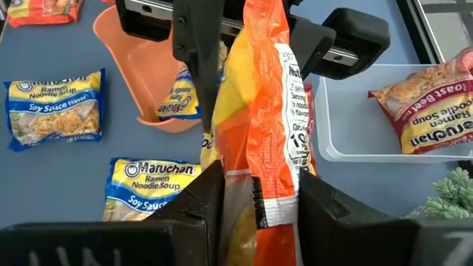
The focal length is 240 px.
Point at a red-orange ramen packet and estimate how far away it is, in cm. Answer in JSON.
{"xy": [424, 103], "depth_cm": 30.1}
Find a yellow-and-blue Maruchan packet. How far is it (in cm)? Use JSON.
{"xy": [55, 108], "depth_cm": 34.4}
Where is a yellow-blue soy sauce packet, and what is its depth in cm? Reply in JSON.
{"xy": [146, 182], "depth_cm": 31.6}
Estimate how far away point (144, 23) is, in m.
0.186
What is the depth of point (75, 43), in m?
0.419
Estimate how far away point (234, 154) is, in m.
0.084
